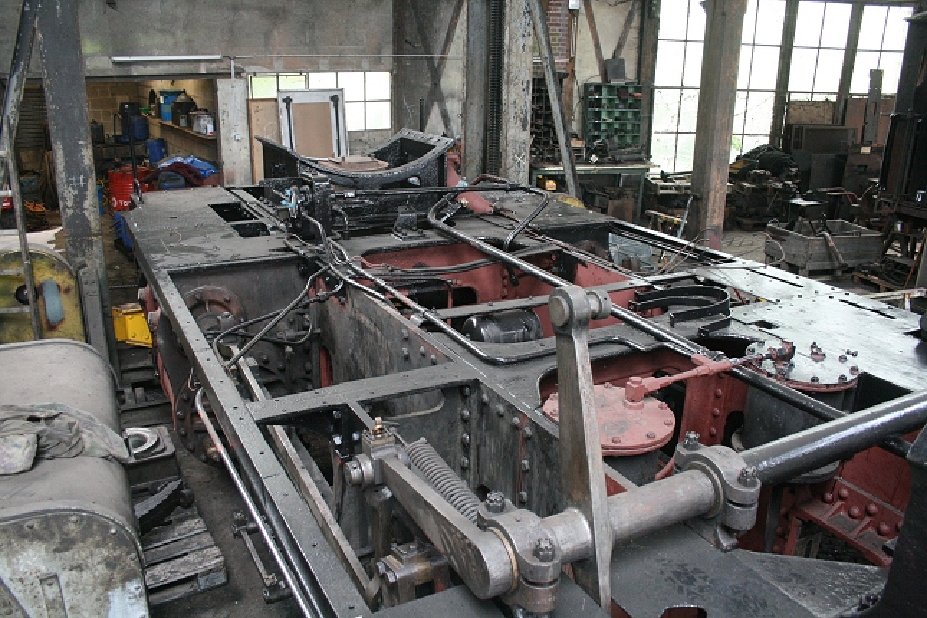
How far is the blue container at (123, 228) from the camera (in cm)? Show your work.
Edge pixels: (115, 212), (128, 250)
Real size ≈ 43.5 cm
Size in the image = sqrt((128 - 115)^2 + (250 - 212)^2) = 40 px
Focal length ≈ 770 px
Depth = focal length * real size / size in the image = 770 * 43.5 / 40 = 837.4 cm
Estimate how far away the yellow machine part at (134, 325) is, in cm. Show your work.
Edge pixels: (132, 303), (132, 346)
Real size ≈ 27.1 cm
Size in the image = 346 - 303 = 43 px
Depth = focal length * real size / size in the image = 770 * 27.1 / 43 = 485.3 cm
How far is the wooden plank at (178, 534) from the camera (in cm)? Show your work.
Edge pixels: (143, 546), (205, 525)
Real size ≈ 29.9 cm
Size in the image = sqrt((205 - 143)^2 + (546 - 525)^2) = 65 px
Depth = focal length * real size / size in the image = 770 * 29.9 / 65 = 354.2 cm
